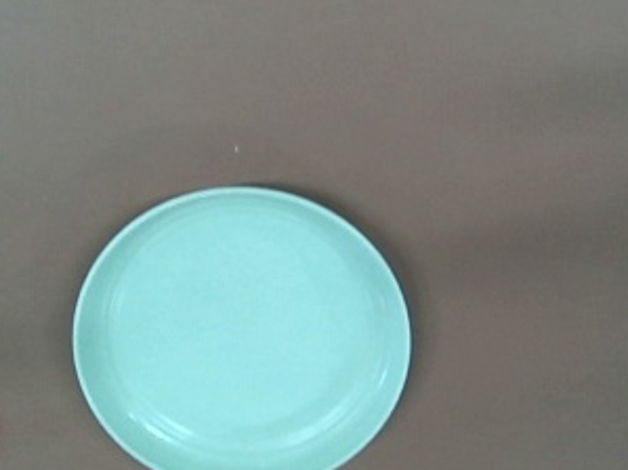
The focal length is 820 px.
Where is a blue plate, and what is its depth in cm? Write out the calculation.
Location: (244, 324)
Edges: (74, 339), (410, 339)
Apparent span = 410 - 74 = 336 px
Real span ~ 19.8 cm
Depth = focal length * real span / apparent span = 820 * 19.8 / 336 = 48.3 cm
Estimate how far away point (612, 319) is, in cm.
50.9
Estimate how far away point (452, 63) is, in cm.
45.9
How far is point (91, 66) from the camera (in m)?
0.451
